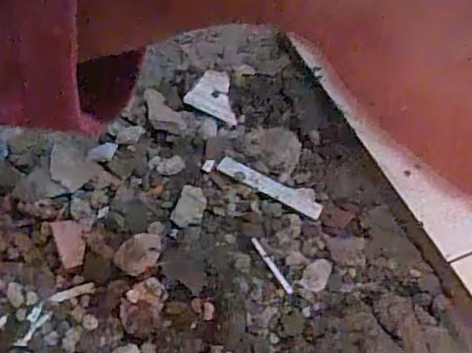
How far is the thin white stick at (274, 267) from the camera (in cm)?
56.2
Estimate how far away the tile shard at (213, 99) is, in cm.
70.1
